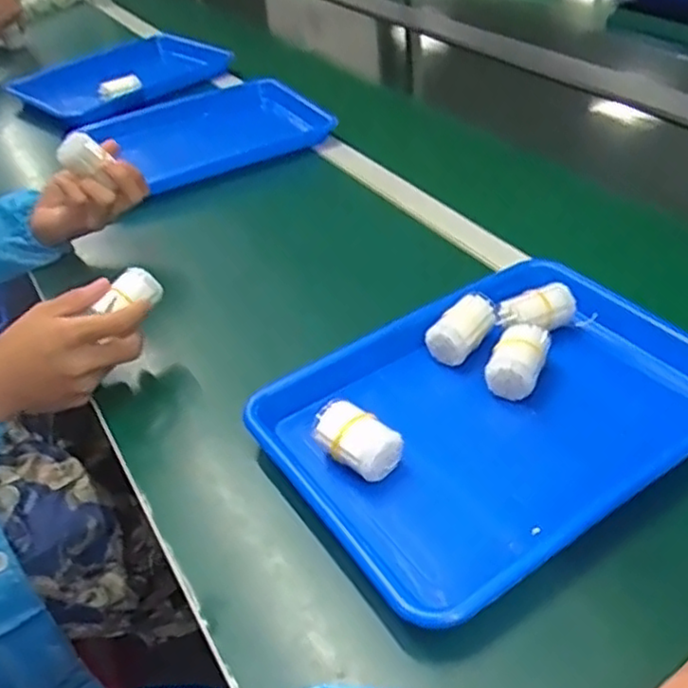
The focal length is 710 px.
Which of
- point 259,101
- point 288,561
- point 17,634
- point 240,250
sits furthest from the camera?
point 259,101

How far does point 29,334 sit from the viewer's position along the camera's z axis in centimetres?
58.2

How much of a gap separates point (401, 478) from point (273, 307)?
656 millimetres

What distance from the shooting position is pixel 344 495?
506mm

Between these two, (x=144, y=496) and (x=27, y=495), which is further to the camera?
(x=27, y=495)

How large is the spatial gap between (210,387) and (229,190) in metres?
0.307

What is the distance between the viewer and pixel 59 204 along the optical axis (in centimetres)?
76.9

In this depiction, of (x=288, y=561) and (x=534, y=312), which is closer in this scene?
(x=288, y=561)

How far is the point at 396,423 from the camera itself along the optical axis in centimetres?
55.9

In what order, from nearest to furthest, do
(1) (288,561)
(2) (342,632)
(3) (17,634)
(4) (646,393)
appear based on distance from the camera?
(2) (342,632) < (1) (288,561) < (4) (646,393) < (3) (17,634)

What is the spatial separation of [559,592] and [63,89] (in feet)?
3.871

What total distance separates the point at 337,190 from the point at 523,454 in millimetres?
663

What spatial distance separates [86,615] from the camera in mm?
739

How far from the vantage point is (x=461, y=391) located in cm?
58.6

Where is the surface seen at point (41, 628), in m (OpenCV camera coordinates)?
(-0.315, 0.297, 0.741)

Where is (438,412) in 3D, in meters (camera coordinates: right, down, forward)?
(0.077, 0.056, 0.568)

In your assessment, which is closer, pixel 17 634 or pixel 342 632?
pixel 342 632

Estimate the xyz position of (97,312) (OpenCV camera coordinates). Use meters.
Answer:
(-0.207, -0.026, 0.603)

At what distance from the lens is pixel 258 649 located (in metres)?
0.422

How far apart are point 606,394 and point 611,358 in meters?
0.052

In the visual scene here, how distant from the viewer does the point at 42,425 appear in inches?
34.04

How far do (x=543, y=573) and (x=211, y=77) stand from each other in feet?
3.644

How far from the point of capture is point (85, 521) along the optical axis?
719 mm
